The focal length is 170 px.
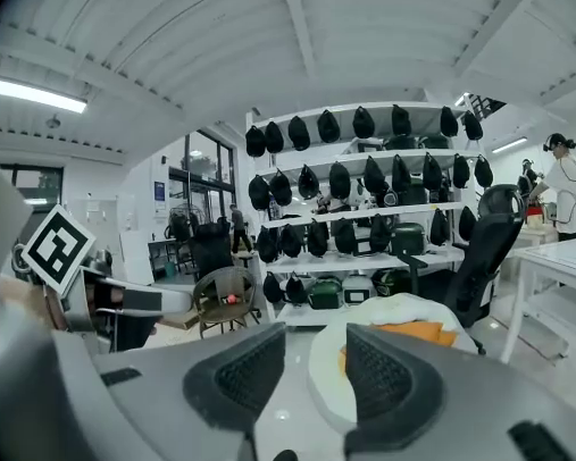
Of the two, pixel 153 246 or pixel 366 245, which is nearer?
pixel 366 245

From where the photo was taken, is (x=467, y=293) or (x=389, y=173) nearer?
(x=467, y=293)

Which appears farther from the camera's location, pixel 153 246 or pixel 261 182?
pixel 153 246

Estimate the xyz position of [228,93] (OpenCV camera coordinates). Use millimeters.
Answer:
(-795, -1727, 1866)

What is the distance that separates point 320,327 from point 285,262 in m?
0.700

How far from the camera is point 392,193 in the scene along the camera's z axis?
1.237 meters

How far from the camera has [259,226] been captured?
1366 millimetres

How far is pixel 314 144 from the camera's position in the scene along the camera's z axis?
181.8 centimetres

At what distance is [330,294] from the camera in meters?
1.418

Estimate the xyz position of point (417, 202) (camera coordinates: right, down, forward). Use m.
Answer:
(1.037, -0.242, 1.153)

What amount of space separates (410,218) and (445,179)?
0.616m

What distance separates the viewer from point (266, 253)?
1305mm

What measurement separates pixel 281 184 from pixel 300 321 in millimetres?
1129

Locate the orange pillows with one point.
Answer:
[425, 334]

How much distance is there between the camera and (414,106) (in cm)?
98.2

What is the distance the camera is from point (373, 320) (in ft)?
2.424

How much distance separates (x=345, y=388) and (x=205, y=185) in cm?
618.7

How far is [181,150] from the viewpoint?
456.8cm
